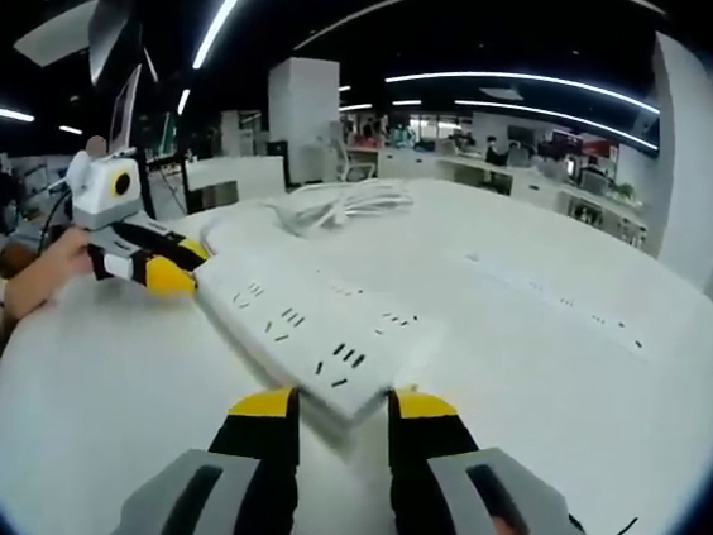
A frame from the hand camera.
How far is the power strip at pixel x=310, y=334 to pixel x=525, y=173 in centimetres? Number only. 247.5
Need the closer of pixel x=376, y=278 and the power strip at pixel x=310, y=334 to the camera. power strip at pixel x=310, y=334
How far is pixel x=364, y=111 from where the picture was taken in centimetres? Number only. 455.0
